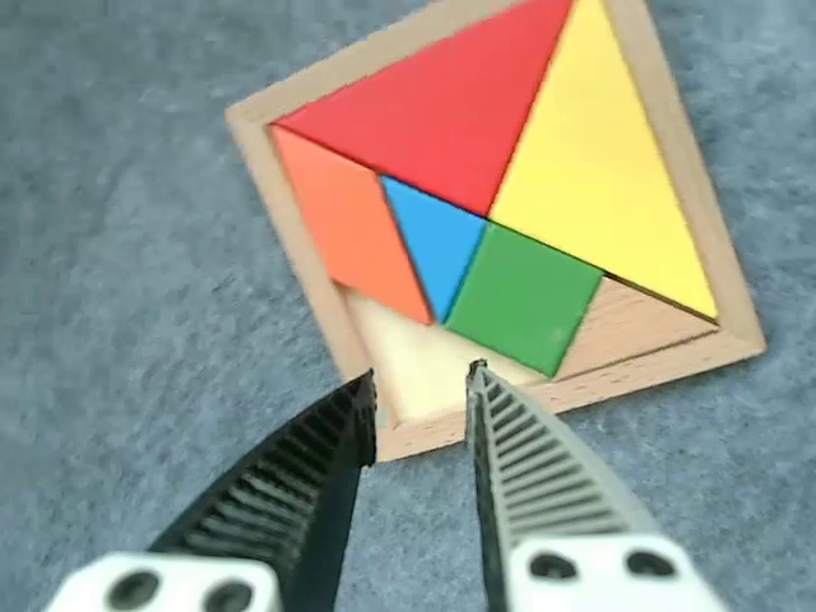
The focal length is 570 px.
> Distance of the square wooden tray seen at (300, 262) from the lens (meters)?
0.18
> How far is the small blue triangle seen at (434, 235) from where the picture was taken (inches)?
7
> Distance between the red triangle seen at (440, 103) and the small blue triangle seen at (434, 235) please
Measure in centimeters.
4
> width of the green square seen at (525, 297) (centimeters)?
4
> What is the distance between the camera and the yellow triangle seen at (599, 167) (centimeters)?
16
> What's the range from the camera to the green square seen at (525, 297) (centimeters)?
17
